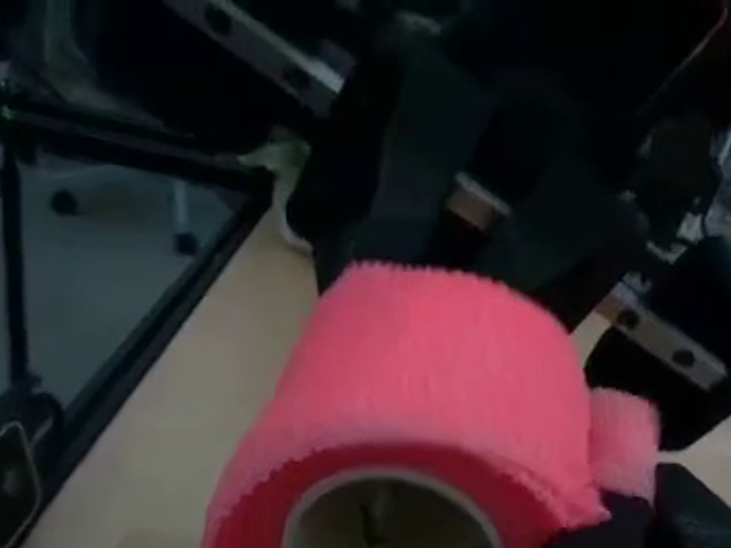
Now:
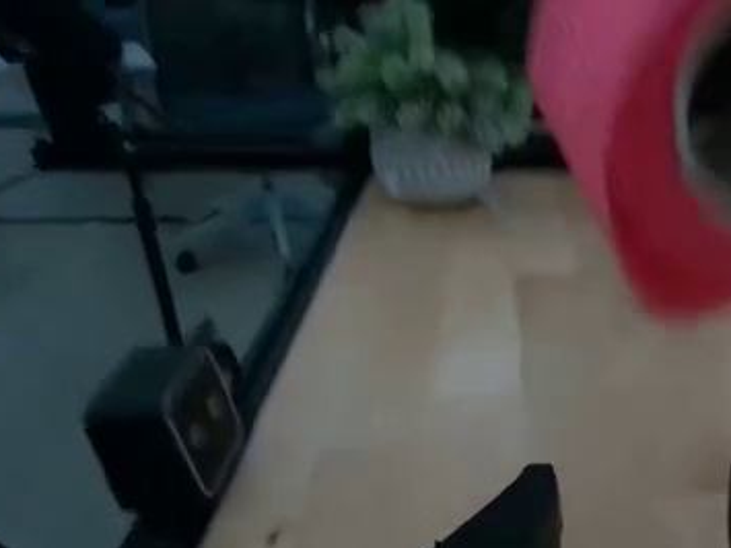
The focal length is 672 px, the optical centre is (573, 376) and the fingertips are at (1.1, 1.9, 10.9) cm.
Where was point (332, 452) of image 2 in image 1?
[138, 538]
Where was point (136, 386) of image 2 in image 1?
out of view
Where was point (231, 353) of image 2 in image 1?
[55, 402]
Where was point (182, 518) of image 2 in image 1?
out of view
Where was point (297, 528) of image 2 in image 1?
out of view
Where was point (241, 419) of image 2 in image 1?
[44, 485]
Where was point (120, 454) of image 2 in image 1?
out of view
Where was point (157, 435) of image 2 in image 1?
out of view
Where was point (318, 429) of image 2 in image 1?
[132, 504]
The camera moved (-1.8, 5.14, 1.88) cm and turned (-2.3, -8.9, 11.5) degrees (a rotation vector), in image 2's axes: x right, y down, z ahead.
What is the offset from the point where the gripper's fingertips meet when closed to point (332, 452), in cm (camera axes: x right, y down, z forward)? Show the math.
In image 1: (138, 538)
Lens distortion: small
Corrected for the turn = (138, 538) rotated by (2.3, 8.9, -11.5) degrees = (310, 565)
Parallax in y = 565 − 452 = 113 px
Pixels from centre = 565 − 376 = 189 px
Depth = (focal length × move down − pixels from centre × move ahead) ÷ parallax = (672 × 5.14 − 189 × 1.88) ÷ 113 = (3454.08 − 355.32) ÷ 113 = 3098.76 ÷ 113 = 27.4 cm
Right of the camera = (x − centre x) × depth ÷ focal length = (332 − 573) × 27.4 ÷ 672 = -9.8 cm
Down from the camera = (y − centre y) × depth ÷ focal length = (452 − 376) × 27.4 ÷ 672 = 3.1 cm
From the fingertips = (right, down, depth) − fingertips = (-9.8, 3.1, 27.4) − (1.1, 1.9, 10.9) = (-10.9, 1.2, 16.5) cm
Between the fingers? no
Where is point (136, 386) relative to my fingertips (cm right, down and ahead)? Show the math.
In image 1: out of view, so can't triangulate
Estimated depth ≈ 22.0 cm
Right of the camera ≈ -14.5 cm
Down from the camera ≈ 0.3 cm
From the fingertips = (right, down, depth) − fingertips = (-14.5, 0.3, 22.0) − (1.1, 1.9, 10.9) = (-15.6, -1.6, 11.1) cm
Between the fingers? no
